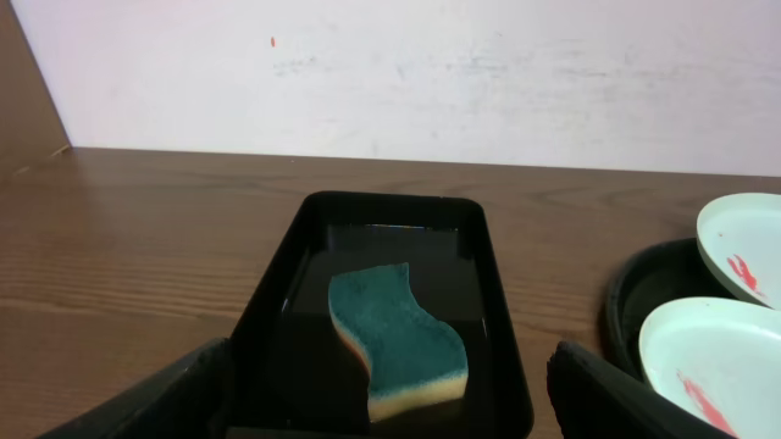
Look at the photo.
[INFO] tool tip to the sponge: 181 millimetres
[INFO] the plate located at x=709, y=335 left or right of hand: right
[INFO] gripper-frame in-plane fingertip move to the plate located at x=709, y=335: right by 247 millimetres, down by 144 millimetres
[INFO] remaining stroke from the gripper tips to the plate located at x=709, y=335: 165 millimetres
